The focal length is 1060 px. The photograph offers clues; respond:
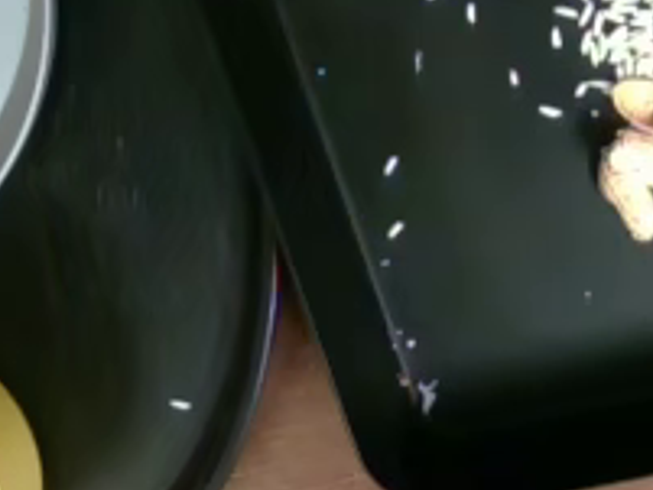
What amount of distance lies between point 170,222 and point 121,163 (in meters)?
0.025

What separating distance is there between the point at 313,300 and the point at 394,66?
0.072 metres

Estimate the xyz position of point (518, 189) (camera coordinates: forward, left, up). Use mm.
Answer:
(312, -55, 16)

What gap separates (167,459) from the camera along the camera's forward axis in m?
0.360

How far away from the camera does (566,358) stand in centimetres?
32.0

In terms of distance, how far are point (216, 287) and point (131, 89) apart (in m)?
0.069

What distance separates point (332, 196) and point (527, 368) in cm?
7.8

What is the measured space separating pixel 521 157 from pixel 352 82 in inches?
2.12

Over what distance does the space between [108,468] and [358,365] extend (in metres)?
0.109

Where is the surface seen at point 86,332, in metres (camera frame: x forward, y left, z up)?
(0.357, 0.083, -0.030)

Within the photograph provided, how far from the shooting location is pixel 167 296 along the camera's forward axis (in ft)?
1.138

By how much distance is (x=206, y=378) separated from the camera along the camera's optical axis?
350 mm

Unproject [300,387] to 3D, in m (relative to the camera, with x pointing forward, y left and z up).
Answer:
(0.345, 0.009, -0.047)

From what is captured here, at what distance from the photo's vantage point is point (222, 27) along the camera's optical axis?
0.302 m

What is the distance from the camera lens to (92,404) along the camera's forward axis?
0.363 m

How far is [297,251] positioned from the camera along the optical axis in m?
0.308

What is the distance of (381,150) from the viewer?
1.048 ft

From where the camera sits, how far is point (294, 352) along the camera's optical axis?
0.342 m
